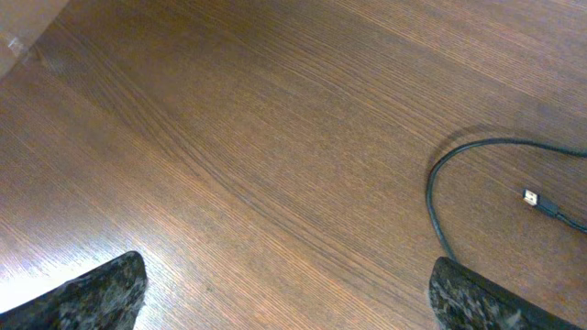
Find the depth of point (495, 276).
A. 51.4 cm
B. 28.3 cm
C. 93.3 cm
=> B. 28.3 cm
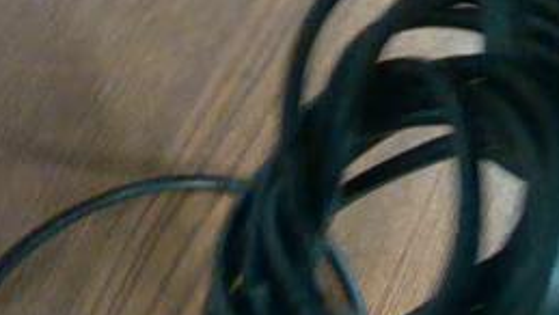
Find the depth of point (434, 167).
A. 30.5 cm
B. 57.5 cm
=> A. 30.5 cm
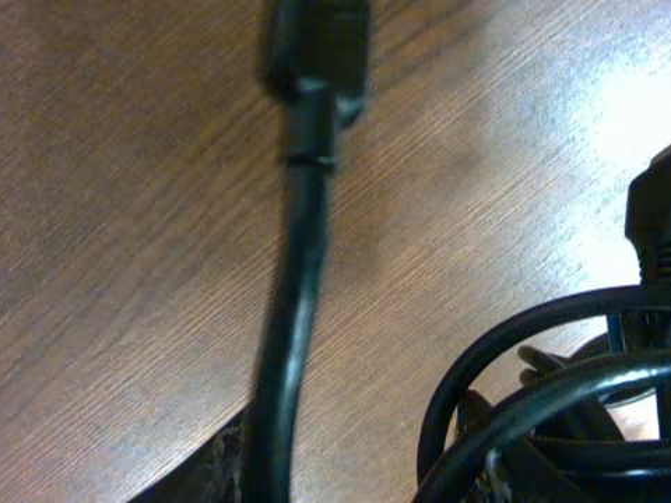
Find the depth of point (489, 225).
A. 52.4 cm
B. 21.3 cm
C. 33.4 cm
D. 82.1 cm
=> B. 21.3 cm
